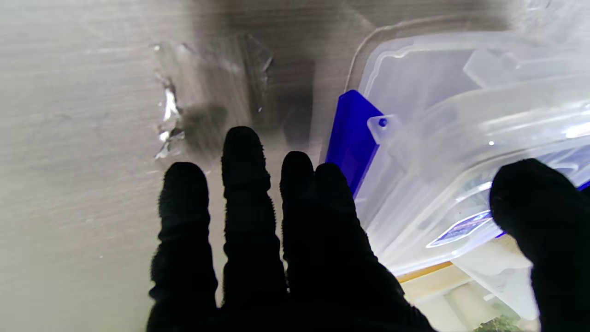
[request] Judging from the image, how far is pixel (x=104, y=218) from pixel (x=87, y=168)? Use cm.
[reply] roughly 5.0cm
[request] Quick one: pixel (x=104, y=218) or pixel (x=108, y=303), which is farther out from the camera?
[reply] The farther one is pixel (x=108, y=303).
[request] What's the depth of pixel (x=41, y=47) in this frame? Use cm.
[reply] The depth is 7.8cm.
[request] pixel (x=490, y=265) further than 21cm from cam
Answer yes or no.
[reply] yes
